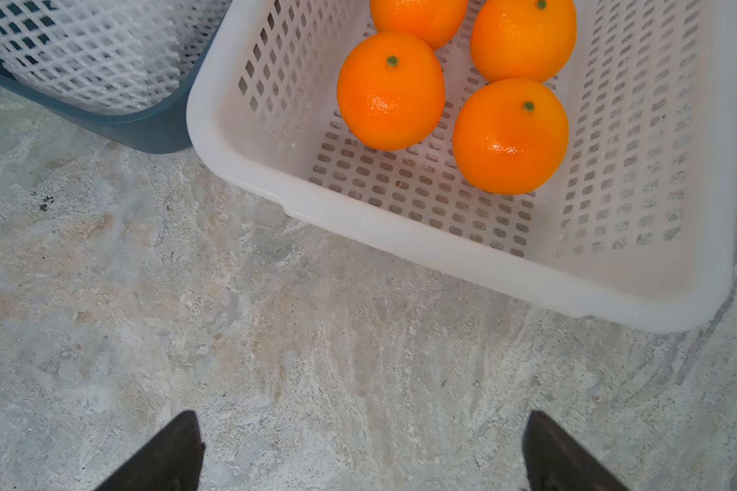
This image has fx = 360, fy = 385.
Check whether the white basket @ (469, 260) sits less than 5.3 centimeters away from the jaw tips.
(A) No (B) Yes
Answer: A
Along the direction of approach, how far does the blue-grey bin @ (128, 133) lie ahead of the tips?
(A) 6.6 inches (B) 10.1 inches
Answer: A
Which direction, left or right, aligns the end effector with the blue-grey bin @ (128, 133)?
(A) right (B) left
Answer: B
